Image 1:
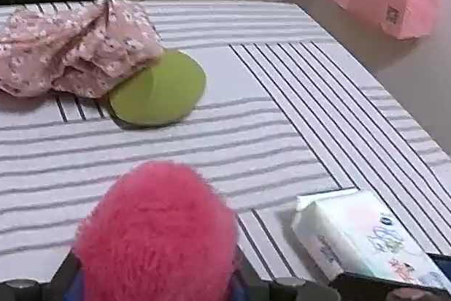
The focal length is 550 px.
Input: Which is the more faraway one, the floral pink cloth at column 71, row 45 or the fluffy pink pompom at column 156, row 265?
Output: The floral pink cloth
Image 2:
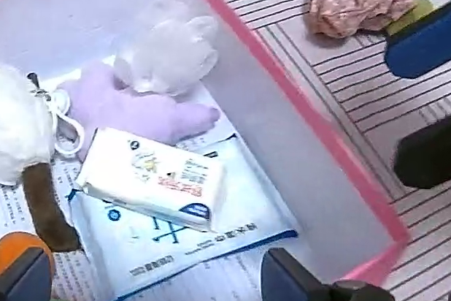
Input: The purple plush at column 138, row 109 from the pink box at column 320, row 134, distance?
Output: Approximately 144 mm
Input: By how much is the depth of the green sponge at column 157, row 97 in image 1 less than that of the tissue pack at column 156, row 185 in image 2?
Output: 53 mm
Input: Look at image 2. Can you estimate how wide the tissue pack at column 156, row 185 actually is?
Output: Approximately 45 mm
